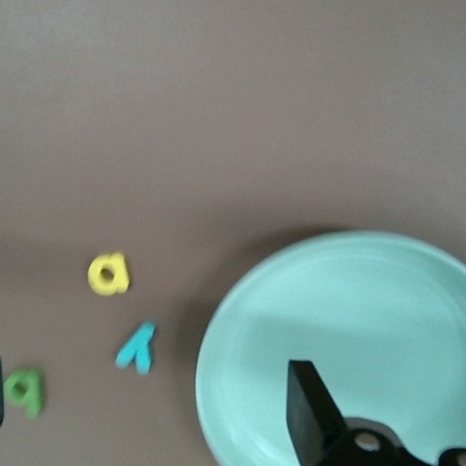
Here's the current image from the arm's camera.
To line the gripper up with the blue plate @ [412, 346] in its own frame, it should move 16.4 cm right and 5.7 cm down.
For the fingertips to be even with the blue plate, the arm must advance 14.4 cm.
